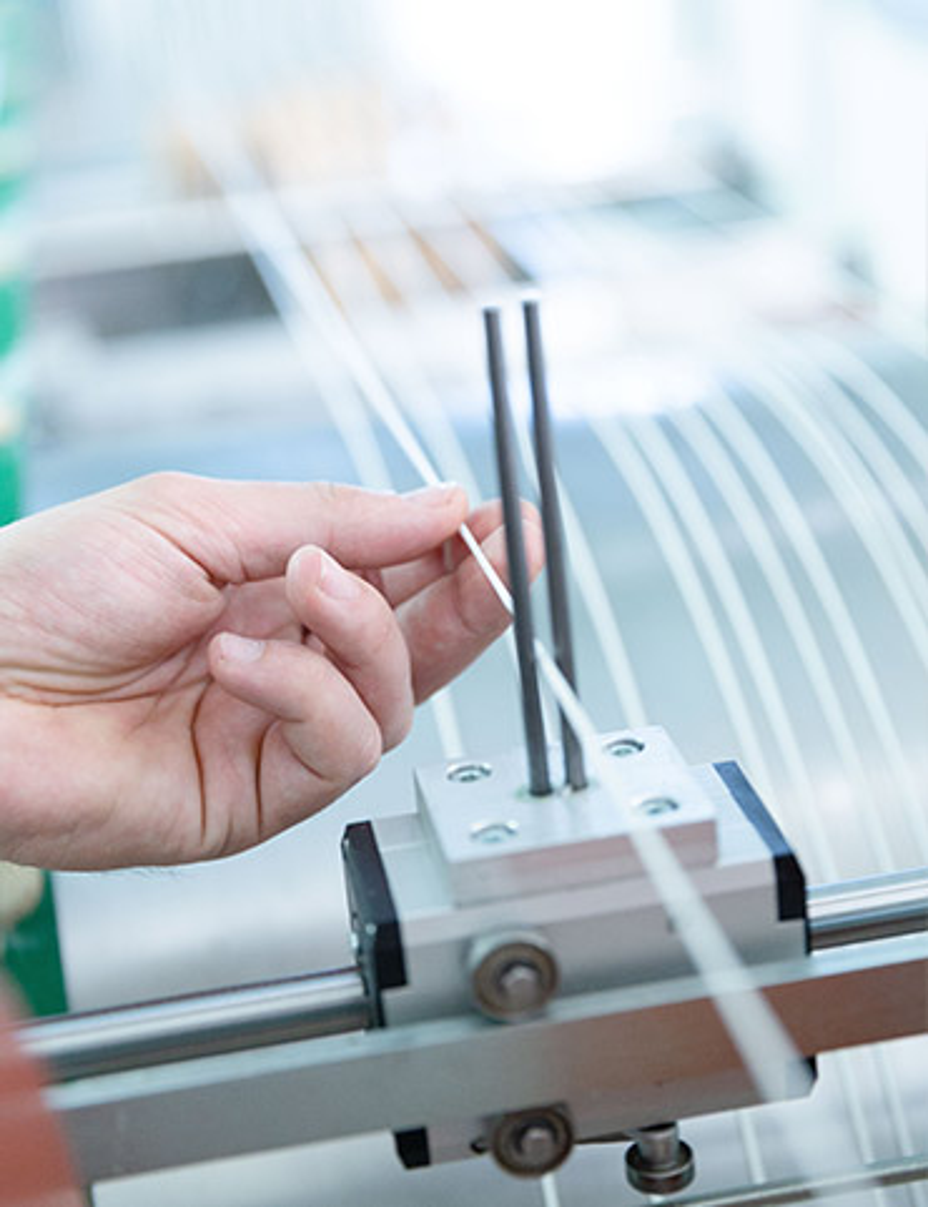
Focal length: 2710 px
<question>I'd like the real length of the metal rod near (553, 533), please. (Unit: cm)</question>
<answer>around 11.9 centimeters</answer>
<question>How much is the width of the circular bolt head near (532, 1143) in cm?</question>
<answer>around 2.0 centimeters</answer>
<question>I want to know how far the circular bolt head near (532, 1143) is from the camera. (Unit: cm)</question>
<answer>around 65.7 centimeters</answer>
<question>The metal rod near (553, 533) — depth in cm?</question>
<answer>around 65.8 centimeters</answer>
